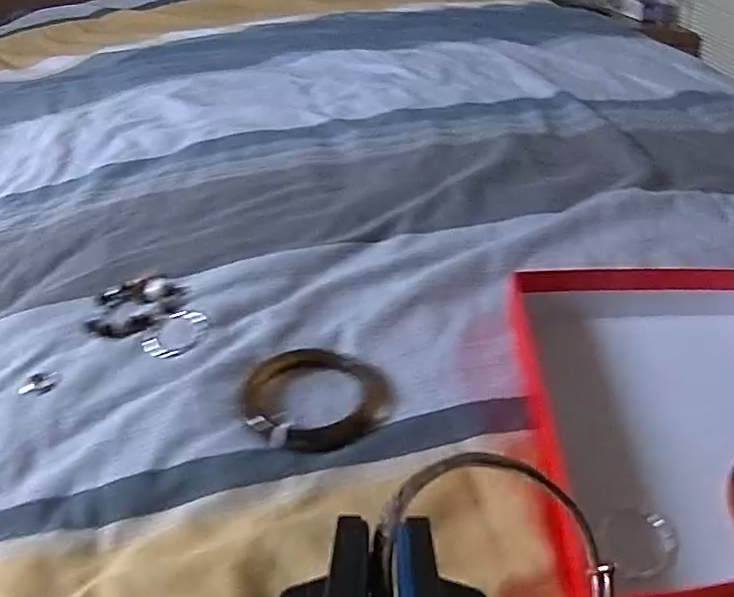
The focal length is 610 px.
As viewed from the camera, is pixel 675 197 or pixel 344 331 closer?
pixel 344 331

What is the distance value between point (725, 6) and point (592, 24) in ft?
2.713

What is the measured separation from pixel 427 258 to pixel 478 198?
0.317 feet

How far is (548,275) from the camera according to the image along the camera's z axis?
355mm

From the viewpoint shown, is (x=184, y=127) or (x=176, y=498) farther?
(x=184, y=127)

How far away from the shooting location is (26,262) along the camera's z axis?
478 mm

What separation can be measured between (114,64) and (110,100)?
0.262 metres

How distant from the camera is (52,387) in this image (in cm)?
35.0

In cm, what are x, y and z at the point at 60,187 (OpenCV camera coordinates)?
(-33.1, -12.8, 60.0)

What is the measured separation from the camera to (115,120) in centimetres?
76.7

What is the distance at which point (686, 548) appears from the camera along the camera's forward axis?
0.248 meters

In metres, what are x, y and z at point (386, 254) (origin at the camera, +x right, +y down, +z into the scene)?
(0.014, -0.032, 0.445)

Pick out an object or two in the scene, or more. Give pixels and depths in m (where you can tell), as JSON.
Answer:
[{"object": "thin wire bangle", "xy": [498, 490]}, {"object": "bed", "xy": [294, 122], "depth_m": 0.682}]

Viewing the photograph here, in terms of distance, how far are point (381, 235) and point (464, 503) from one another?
0.791 ft

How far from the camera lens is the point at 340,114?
0.692 metres

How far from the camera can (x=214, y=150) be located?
626 mm

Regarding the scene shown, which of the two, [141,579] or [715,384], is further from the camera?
[715,384]

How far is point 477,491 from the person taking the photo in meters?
0.279
